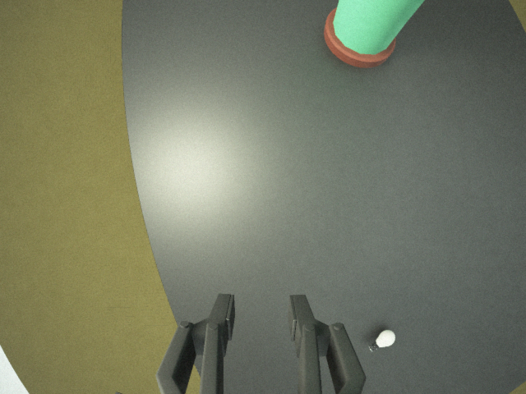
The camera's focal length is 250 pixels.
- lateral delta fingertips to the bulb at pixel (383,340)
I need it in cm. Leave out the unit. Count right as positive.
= +15.6
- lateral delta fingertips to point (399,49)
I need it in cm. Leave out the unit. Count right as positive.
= +17.7
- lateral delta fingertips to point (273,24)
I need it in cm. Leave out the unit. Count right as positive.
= +1.3
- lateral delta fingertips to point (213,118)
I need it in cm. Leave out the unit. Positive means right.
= -5.8
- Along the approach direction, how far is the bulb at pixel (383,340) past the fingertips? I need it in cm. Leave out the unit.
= 8.5
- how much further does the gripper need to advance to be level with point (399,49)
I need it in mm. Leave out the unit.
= 160
